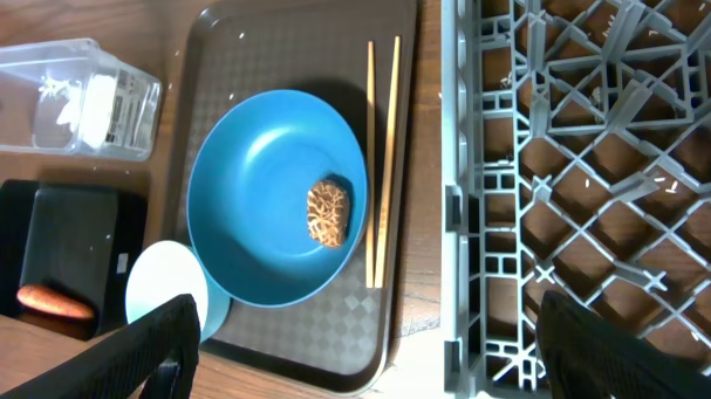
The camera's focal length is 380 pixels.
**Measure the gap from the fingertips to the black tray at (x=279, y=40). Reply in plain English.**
Straight-line range from the fingertips to the black tray at (x=279, y=40): 0.409 m.

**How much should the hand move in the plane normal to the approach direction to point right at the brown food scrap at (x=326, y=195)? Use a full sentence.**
The sideways and vertical offset from the gripper's axis to the brown food scrap at (x=326, y=195) is 0.044 m left and 0.086 m down.

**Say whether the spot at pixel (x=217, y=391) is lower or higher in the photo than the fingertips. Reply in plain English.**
In the photo, the spot at pixel (x=217, y=391) appears lower than the fingertips.

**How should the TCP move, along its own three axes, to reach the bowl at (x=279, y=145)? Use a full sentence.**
The fingertips will meet the bowl at (x=279, y=145) after a gripper-frame move of 0.102 m left, 0.060 m down and 0.321 m forward.

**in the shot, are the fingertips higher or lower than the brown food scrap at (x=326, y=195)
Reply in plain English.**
In the shot, the fingertips appear lower than the brown food scrap at (x=326, y=195).

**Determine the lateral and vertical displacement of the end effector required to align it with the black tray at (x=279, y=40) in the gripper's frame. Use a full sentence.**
The alignment correction needed for the black tray at (x=279, y=40) in the gripper's own frame is 0.108 m left and 0.043 m up.

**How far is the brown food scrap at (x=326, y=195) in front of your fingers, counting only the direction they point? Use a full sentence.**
In the pointing direction, the distance still to close between the jaws and the brown food scrap at (x=326, y=195) is 0.250 m.

